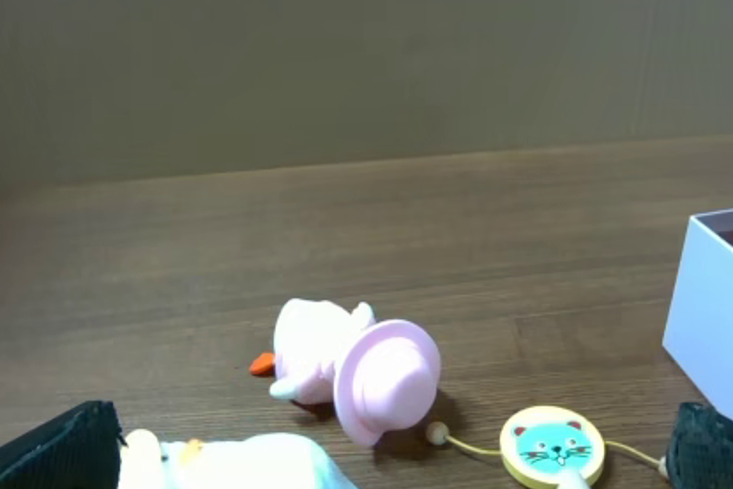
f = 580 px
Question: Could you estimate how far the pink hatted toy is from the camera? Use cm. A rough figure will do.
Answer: Around 28 cm

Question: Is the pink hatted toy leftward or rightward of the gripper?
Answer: Left

